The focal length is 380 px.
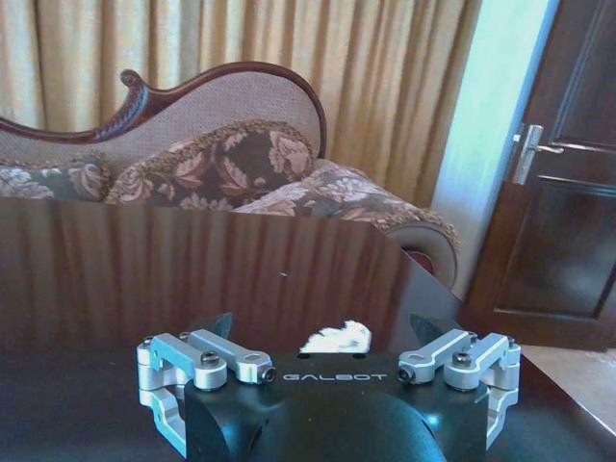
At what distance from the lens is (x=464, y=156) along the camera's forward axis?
1869 millimetres

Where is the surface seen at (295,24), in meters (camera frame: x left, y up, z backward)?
(0.047, 1.133, -2.029)

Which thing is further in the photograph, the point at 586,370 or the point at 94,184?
the point at 586,370

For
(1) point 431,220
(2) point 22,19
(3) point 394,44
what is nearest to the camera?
(1) point 431,220

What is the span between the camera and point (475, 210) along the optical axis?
176.3cm

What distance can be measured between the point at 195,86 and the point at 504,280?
1.60 m

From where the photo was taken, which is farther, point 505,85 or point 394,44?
point 394,44

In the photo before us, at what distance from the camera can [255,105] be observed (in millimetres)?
1523

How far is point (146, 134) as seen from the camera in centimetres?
149.2

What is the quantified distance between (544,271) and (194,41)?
2.03 meters

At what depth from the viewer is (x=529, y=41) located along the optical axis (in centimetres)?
151.6

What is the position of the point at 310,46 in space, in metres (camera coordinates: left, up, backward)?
(-0.037, 1.037, -2.081)

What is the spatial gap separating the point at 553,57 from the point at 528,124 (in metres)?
0.25

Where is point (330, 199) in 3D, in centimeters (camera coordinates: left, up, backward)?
(-8.1, 10.1, -113.6)

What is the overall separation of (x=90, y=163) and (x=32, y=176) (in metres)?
0.18

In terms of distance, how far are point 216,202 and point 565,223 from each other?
148.4 centimetres

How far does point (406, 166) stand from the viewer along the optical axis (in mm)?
2493

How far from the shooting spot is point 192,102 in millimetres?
1507

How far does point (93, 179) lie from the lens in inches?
52.57

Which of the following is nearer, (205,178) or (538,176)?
(205,178)

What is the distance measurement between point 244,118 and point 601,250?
167.6 centimetres

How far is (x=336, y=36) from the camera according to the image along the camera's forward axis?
2080mm

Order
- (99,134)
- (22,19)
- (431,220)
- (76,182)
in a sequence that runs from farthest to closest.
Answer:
(22,19), (99,134), (76,182), (431,220)
